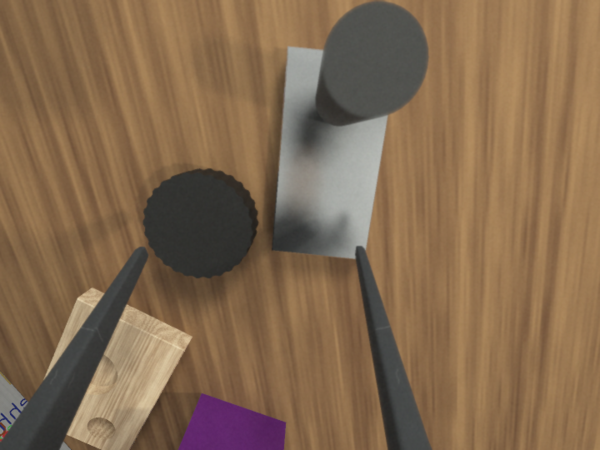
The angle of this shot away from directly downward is 16°.
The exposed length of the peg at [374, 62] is 7.0 cm.
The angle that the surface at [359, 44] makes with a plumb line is 90°.
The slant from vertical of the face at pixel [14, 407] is 0°.
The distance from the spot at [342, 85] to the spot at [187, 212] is 9.5 cm.
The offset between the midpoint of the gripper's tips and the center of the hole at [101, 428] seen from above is 14.6 cm.
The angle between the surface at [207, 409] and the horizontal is 90°.
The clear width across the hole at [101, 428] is 1.6 cm.
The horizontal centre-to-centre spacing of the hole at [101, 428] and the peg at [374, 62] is 21.0 cm.
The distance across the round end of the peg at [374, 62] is 2.0 cm.
